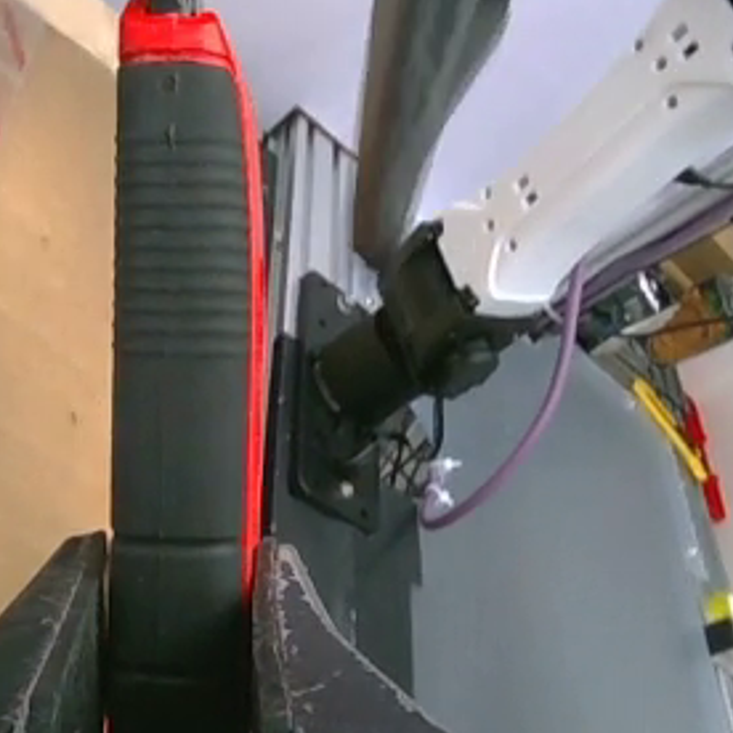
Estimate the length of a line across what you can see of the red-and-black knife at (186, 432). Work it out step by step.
True size ≈ 1.8 cm
Edges: (112, 432), (263, 434)
Apparent size = sqrt((263 - 112)^2 + (434 - 432)^2) = 151 px
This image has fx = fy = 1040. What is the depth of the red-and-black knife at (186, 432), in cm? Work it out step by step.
Distance from the camera = focal length * true size / apparent size = 1040 * 1.8 / 151 = 12.4 cm
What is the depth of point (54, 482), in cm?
24.1
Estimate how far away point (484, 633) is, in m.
0.68
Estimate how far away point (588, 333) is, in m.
1.06
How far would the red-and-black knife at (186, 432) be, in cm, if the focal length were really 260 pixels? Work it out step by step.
Distance from the camera = focal length * true size / apparent size = 260 * 1.8 / 151 = 3.1 cm
